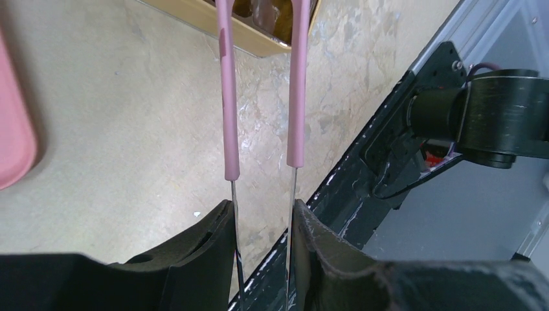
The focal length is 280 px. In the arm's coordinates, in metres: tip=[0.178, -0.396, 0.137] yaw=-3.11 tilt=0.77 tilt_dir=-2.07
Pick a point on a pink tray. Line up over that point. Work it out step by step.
Pink tray: pixel (17, 139)
Spot straight below the gripper: (208, 161)
Error right in the picture ≈ -0.135 m
Error up in the picture ≈ 0.027 m
Picture right, in the arm's axes = (cos(yaw), sin(yaw)) = (cos(-3.11), sin(-3.11)) = (-1.000, -0.032)
Picture up, in the arm's axes = (-sin(yaw), cos(yaw)) = (0.032, -1.000)
Move = error right * picture right + error up * picture up = -0.135 * (-1.000, -0.032) + 0.027 * (0.032, -1.000) = (0.136, -0.023) m
Target = tip + move = (0.178, -0.396) + (0.136, -0.023) = (0.314, -0.419) m
Distance to move = sqrt(0.136^2 + (-0.023)^2) = 0.138 m
Already lined up (within 0.02 m)? 0.138 >= 0.02, so no
